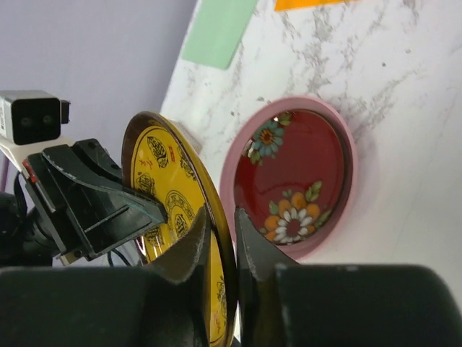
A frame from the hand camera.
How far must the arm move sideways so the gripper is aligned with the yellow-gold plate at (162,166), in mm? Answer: left by 43 mm
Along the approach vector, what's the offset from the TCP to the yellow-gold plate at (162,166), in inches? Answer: approximately 1.9 in
